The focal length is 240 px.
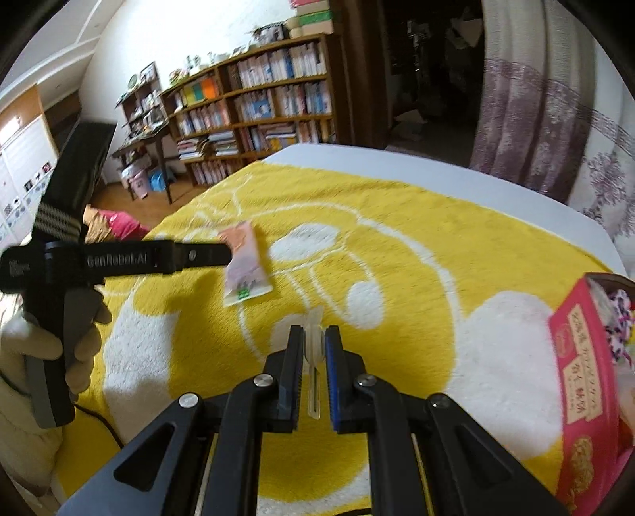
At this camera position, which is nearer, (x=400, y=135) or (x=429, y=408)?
(x=429, y=408)

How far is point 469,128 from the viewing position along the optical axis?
255.1cm

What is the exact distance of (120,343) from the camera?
18.1 cm

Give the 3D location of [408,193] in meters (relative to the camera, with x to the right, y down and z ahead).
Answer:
(0.131, -0.105, 0.303)

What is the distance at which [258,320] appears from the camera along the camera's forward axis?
18.9 cm

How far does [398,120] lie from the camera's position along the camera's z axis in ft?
7.864

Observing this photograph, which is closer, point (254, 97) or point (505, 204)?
point (505, 204)

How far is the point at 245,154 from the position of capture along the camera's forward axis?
1.630m

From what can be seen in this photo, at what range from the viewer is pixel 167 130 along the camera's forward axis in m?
1.661

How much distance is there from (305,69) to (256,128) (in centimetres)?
58.3

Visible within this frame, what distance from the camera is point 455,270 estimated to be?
7.79 inches

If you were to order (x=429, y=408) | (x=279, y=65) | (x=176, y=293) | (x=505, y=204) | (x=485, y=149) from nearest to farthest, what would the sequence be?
(x=429, y=408)
(x=176, y=293)
(x=505, y=204)
(x=485, y=149)
(x=279, y=65)

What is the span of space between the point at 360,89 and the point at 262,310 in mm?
1514

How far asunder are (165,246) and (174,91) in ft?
7.642

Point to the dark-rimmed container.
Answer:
[611,278]

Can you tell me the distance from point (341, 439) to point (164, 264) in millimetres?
138

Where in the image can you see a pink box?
(584,377)

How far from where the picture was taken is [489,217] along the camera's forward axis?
250 millimetres

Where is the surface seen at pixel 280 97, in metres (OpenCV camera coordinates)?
(-0.200, -1.085, 1.238)
